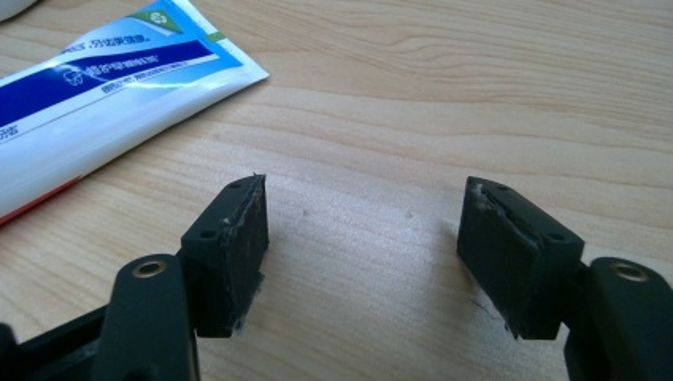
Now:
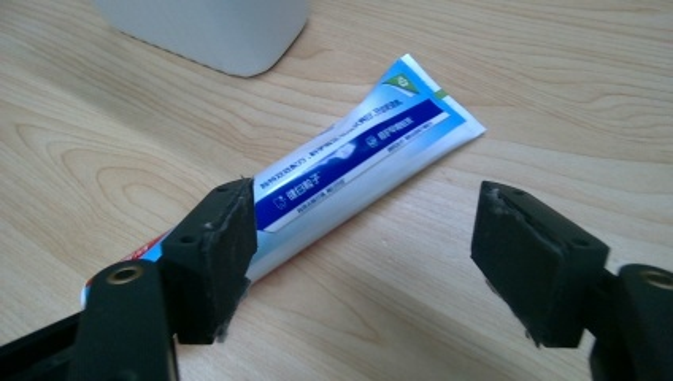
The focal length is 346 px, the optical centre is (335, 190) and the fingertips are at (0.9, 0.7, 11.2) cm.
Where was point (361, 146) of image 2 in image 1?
[52, 82]
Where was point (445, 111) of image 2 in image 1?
[214, 54]
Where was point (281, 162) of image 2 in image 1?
out of view
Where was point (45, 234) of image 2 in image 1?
out of view
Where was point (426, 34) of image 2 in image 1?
out of view
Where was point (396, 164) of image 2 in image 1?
[117, 110]
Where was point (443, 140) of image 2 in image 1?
[200, 84]
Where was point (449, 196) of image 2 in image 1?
[212, 154]
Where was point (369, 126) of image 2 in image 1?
[73, 57]
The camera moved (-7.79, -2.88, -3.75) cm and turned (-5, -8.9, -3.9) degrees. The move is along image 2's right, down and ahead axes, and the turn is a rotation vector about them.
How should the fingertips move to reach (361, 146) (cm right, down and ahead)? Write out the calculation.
In image 1: (52, 82)
Lens distortion: small
Without the rotation = (52, 82) rotated by (5, 8.9, 3.9) degrees = (133, 45)
Disparity in x = 133 − 361 = -228 px
Pixels from centre = 133 − 335 = -202 px
Depth = (focal length × move right − pixels from centre × move ahead) ÷ disparity = (346 × (-7.79) − (-202) × (-3.75)) ÷ (-228) = (-2695.34 − 757.5) ÷ (-228) = -3452.84 ÷ (-228) = 15.1 cm
Right of the camera = (x − centre x) × depth ÷ focal length = (361 − 335) × 15.1 ÷ 346 = 1.1 cm
Down from the camera = (y − centre y) × depth ÷ focal length = (146 − 190) × 15.1 ÷ 346 = -1.9 cm
From the fingertips = (right, down, depth) − fingertips = (1.1, -1.9, 15.1) − (0.9, 0.7, 11.2) = (0.2, -2.6, 3.9) cm
Would the fingertips close on that exact spot? no
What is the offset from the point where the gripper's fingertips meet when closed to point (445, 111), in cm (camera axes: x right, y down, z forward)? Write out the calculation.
In image 1: (214, 54)
Lens distortion: small
Without the rotation = (214, 54) rotated by (5, 8.9, 3.9) degrees = (279, 18)
Disparity in x = 279 − 445 = -166 px
Pixels from centre = 279 − 335 = -56 px
Depth = (focal length × move right − pixels from centre × move ahead) ÷ disparity = (346 × (-7.79) − (-56) × (-3.75)) ÷ (-166) = (-2695.34 − 210) ÷ (-166) = -2905.34 ÷ (-166) = 17.5 cm
Right of the camera = (x − centre x) × depth ÷ focal length = (445 − 335) × 17.5 ÷ 346 = 5.6 cm
Down from the camera = (y − centre y) × depth ÷ focal length = (111 − 190) × 17.5 ÷ 346 = -4.0 cm
From the fingertips = (right, down, depth) − fingertips = (5.6, -4.0, 17.5) − (0.9, 0.7, 11.2) = (4.7, -4.7, 6.3) cm
Would the fingertips close on that exact spot? no
